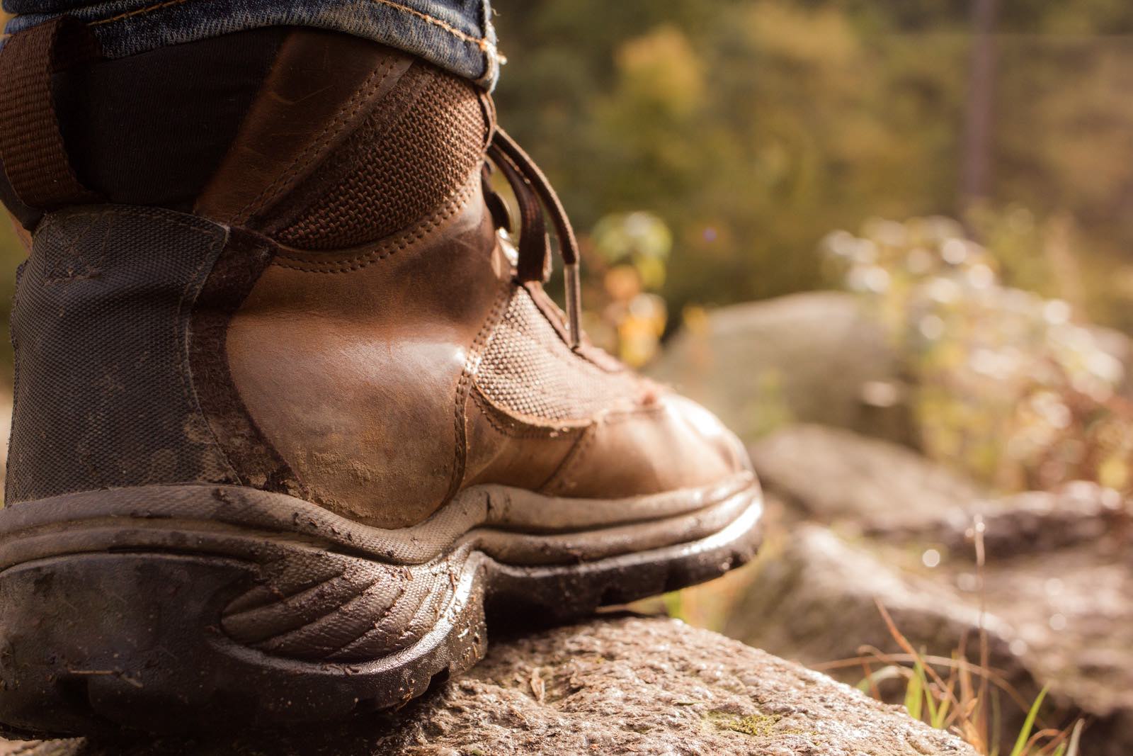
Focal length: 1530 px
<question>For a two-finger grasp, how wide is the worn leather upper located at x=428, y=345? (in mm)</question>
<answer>From the image, the width of the worn leather upper located at x=428, y=345 is estimated at 108 millimetres.</answer>
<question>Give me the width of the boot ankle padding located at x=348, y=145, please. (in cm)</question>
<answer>The real width of the boot ankle padding located at x=348, y=145 is roughly 7.1 centimetres.</answer>
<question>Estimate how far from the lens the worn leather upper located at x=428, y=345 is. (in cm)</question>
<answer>Measured from the camera, the worn leather upper located at x=428, y=345 is 38.4 centimetres away.</answer>
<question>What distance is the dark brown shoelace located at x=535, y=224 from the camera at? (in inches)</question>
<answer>The range from the camera to the dark brown shoelace located at x=535, y=224 is 16.6 inches.</answer>
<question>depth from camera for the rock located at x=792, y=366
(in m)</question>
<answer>Along the camera's viewing axis, the rock located at x=792, y=366 is 1.638 metres out.</answer>
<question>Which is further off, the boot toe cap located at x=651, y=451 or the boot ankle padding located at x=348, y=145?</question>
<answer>Out of the boot toe cap located at x=651, y=451 and the boot ankle padding located at x=348, y=145, the one further from the camera is the boot toe cap.</answer>
